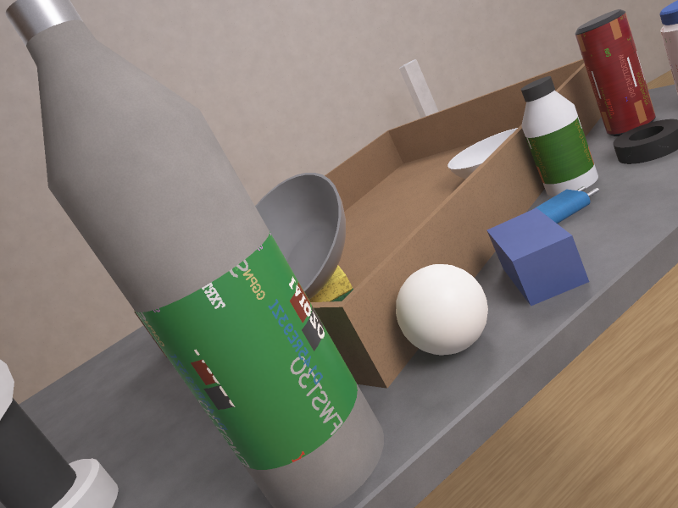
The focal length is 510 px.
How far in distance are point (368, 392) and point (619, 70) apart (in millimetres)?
464

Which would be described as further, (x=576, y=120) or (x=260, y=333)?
(x=576, y=120)

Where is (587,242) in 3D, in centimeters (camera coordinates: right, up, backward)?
(21.0, 1.0, -43.4)

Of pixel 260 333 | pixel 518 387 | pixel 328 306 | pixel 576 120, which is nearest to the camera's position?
pixel 260 333

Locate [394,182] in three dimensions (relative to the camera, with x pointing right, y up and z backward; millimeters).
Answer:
(100, 129, -927)

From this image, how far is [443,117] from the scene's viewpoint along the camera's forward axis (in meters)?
0.92

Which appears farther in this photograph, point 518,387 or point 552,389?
point 552,389

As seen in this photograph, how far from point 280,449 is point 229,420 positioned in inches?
1.30

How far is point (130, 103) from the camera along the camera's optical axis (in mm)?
244

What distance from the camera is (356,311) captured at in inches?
14.57

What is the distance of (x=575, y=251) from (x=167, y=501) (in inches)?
14.03

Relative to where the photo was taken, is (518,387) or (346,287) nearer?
(518,387)

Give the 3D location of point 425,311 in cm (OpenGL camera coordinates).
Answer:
(5.9, -3.9, -35.2)

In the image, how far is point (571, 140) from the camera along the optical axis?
1.688 ft

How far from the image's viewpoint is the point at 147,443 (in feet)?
1.60

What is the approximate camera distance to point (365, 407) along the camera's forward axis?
328mm

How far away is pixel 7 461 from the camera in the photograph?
374mm

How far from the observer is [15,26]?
0.25 metres

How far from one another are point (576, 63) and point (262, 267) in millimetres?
661

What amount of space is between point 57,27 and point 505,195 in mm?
414

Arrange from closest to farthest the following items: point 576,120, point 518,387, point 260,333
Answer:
1. point 260,333
2. point 518,387
3. point 576,120

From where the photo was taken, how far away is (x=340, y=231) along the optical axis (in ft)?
1.61

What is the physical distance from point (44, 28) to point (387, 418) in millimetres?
301
